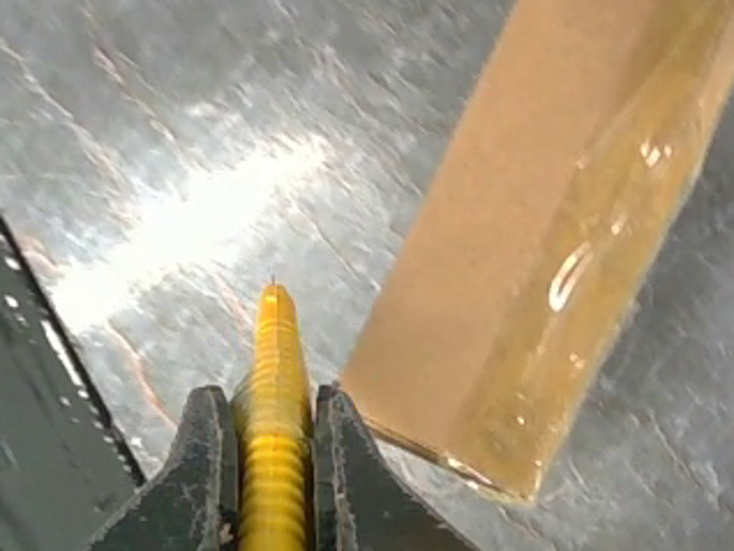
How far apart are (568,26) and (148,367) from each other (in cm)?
18.7

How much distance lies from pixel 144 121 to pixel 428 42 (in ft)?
0.34

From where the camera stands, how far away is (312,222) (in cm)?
30.9

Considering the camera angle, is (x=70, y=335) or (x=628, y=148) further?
(x=70, y=335)

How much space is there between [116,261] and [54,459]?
7.6 centimetres

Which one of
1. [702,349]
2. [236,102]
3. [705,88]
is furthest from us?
[236,102]

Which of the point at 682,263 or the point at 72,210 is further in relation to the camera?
the point at 72,210

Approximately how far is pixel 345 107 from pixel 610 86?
0.12m

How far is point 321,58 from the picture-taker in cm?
31.0

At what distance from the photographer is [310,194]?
0.31m

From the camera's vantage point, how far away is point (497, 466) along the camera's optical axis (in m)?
0.21

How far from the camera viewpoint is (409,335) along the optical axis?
210mm

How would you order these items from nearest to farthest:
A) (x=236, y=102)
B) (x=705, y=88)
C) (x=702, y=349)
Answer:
(x=705, y=88) < (x=702, y=349) < (x=236, y=102)

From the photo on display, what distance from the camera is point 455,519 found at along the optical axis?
0.30m

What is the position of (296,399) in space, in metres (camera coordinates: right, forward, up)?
(-0.011, 0.138, -0.019)

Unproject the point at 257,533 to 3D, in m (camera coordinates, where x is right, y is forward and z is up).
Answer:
(-0.012, 0.099, -0.029)

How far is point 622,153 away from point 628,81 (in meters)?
0.02

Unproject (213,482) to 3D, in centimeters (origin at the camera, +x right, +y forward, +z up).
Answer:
(-1.8, 10.2, -2.4)

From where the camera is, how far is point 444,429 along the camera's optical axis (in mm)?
208

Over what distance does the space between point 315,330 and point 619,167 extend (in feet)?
0.44

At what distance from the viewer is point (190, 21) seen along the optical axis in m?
0.32

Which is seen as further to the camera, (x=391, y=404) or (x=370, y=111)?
(x=370, y=111)

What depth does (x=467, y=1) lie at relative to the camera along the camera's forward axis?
303mm
